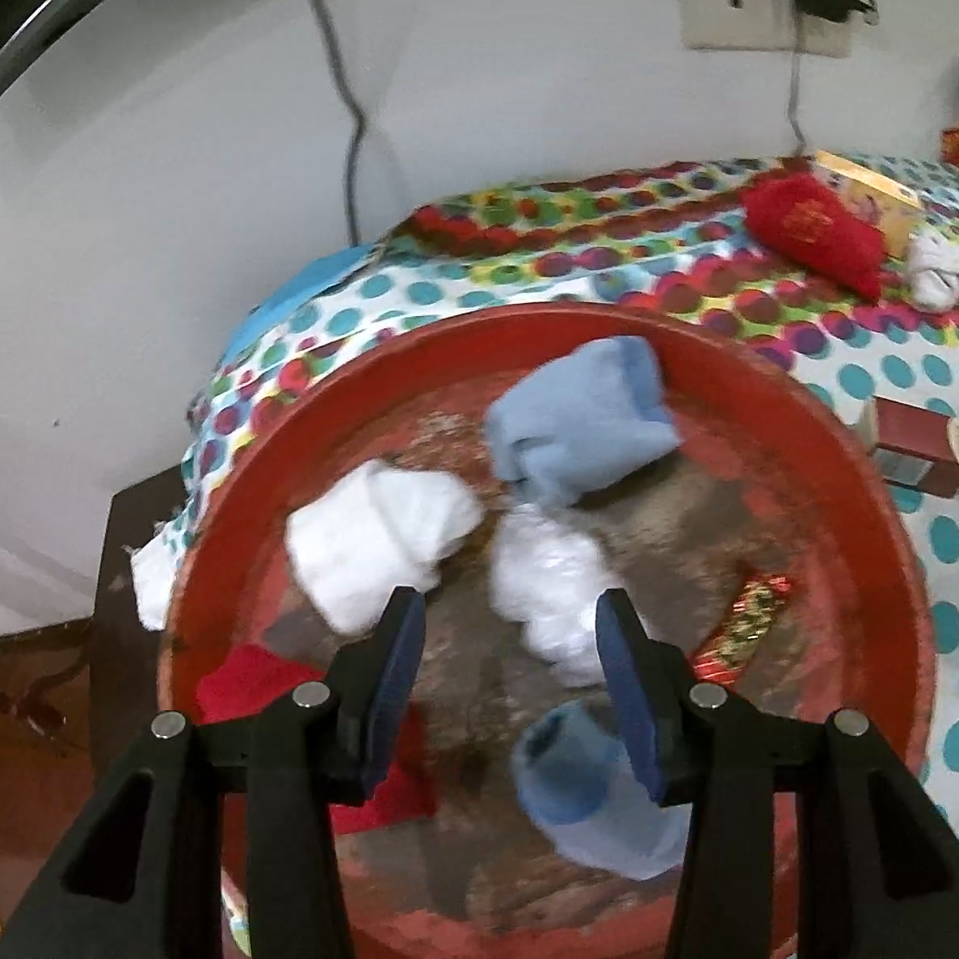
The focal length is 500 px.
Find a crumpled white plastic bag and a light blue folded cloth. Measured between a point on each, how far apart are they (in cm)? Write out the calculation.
Crumpled white plastic bag: at (558, 588), depth ≈ 17.1 cm
Light blue folded cloth: at (582, 426), depth ≈ 18.8 cm
Offset across the image ≈ 5.9 cm
Depth offset = 18.8 - 17.1 = 1.7 cm
Distance = √(offset across the image² + depth offset²) = √(5.9² + 1.7²) = 6.1 cm
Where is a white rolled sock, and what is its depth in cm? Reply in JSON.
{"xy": [371, 538], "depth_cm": 19.1}
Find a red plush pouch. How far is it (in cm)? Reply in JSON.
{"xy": [816, 233], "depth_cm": 23.9}
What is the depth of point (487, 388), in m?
0.267
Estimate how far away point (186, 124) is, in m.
0.236
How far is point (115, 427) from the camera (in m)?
0.451
